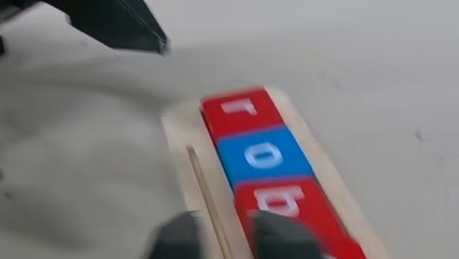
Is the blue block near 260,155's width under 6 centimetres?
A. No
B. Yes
B
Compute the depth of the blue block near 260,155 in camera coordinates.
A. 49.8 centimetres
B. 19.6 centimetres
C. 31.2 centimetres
B
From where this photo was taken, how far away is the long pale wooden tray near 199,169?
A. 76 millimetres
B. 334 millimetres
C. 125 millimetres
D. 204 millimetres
D
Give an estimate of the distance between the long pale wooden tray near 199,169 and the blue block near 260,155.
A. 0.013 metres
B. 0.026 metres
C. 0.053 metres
B
